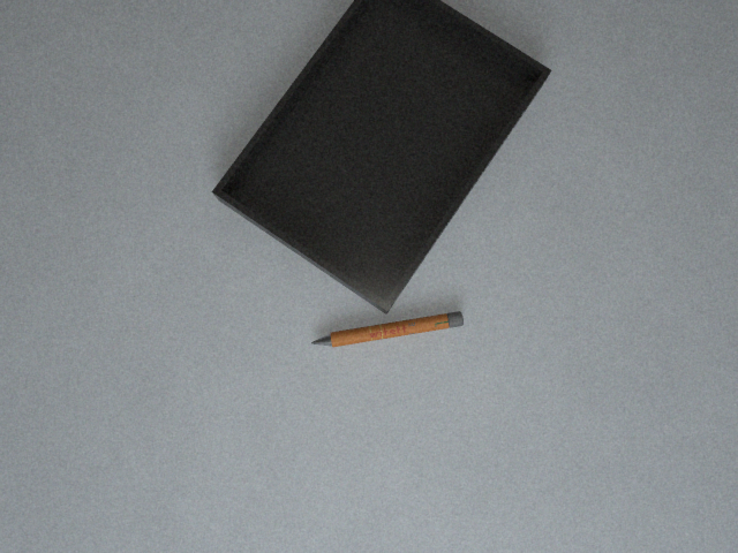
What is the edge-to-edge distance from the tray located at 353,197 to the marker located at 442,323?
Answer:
about 0.3 in
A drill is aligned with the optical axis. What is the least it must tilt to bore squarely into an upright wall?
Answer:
about 81 deg
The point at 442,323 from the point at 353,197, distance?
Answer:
about 5.5 in
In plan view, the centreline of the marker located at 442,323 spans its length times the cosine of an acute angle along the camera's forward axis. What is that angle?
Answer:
about 79 deg
